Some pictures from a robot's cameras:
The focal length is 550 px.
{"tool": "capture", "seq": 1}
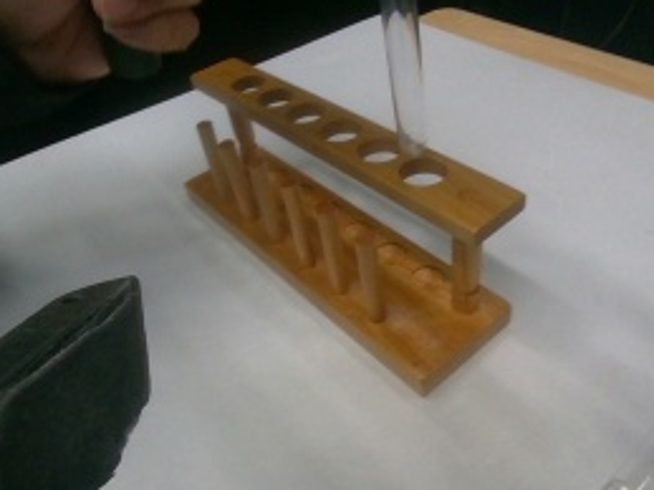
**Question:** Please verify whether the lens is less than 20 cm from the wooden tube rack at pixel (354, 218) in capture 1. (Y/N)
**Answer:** N

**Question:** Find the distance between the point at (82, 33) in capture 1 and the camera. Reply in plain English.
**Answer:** It's 24.5 cm away.

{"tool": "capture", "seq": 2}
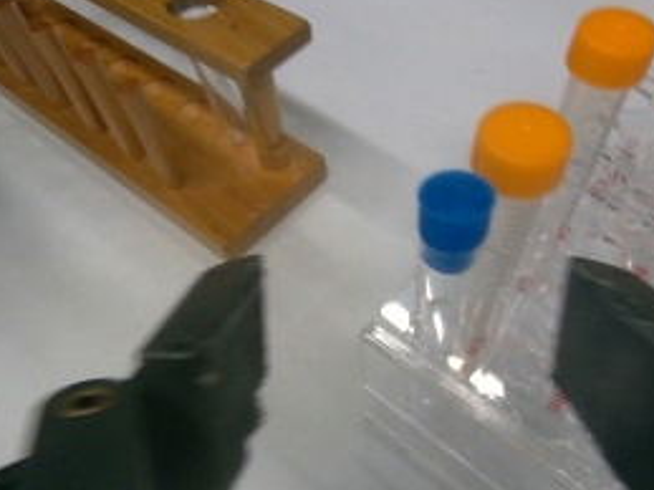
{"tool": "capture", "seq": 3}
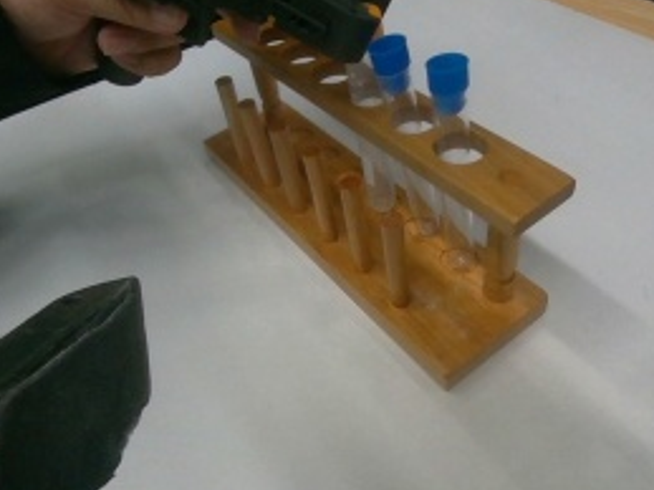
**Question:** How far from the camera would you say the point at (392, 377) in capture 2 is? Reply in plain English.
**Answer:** About 16.2 cm from the camera.

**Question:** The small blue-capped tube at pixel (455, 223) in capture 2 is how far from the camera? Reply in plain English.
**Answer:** Roughly 11.1 cm.

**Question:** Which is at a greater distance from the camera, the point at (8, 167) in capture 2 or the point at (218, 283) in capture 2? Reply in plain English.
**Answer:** The point at (8, 167) in capture 2, I'd say.

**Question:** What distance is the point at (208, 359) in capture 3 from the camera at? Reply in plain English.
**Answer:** 27.7 cm, roughly.

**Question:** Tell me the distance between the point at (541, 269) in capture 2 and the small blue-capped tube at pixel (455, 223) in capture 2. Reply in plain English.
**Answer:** About 6.1 cm.

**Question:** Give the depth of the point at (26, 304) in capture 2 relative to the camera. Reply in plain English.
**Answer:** Maybe 24.7 cm.

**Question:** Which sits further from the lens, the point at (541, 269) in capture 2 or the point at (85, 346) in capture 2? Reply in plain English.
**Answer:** It's the point at (85, 346) in capture 2.

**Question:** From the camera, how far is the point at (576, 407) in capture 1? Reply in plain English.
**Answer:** That's 24.8 cm.

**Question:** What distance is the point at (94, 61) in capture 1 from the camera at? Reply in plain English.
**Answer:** I'd say 25.7 cm.

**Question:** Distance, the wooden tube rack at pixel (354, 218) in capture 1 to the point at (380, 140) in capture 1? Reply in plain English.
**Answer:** Best guess: 7.6 cm.

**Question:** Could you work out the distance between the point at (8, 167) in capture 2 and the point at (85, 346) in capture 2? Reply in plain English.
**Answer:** roughly 12.4 cm

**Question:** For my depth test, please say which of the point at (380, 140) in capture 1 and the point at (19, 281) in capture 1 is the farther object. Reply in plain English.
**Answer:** The point at (19, 281) in capture 1 is further.

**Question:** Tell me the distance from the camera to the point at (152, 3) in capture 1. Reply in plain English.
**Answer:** 22.6 cm.

